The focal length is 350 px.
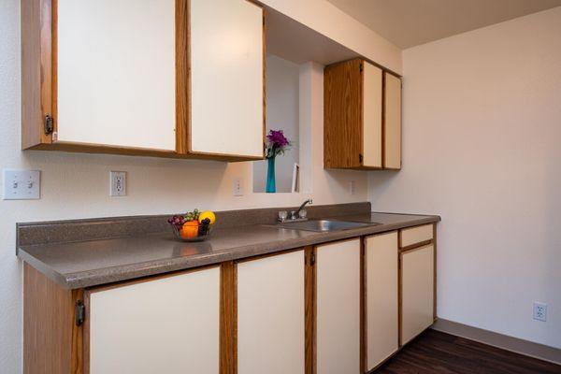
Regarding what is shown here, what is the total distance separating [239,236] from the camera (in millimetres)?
1651

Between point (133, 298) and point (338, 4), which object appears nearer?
point (133, 298)

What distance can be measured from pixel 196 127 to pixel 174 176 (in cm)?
38

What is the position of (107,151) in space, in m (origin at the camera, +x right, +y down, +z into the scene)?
(-0.68, -0.14, 1.37)

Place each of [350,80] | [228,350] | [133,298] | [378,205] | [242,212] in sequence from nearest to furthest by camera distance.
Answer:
[133,298]
[228,350]
[242,212]
[350,80]
[378,205]

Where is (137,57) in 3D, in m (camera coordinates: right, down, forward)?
(-0.54, -0.49, 1.32)

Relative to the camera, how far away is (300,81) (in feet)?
9.00

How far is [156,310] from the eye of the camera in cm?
110

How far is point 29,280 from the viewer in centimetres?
127

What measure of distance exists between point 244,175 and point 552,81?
6.93 ft

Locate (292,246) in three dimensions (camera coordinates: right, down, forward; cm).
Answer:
(5, 26, 155)

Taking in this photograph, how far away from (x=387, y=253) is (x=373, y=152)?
82 cm

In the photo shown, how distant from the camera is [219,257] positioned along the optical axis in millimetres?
1250

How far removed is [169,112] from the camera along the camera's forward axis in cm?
142

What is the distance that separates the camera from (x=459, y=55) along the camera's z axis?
106 inches

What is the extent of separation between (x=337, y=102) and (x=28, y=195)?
2062 mm

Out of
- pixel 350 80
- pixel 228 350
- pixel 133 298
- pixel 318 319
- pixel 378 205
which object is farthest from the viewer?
pixel 378 205

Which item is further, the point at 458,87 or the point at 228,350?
the point at 458,87

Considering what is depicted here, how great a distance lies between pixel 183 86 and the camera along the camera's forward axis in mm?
1463

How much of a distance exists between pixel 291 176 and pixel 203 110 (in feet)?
5.69

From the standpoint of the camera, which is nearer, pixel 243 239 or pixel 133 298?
pixel 133 298

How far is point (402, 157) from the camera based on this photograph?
3016mm

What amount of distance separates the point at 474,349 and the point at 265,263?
6.34ft
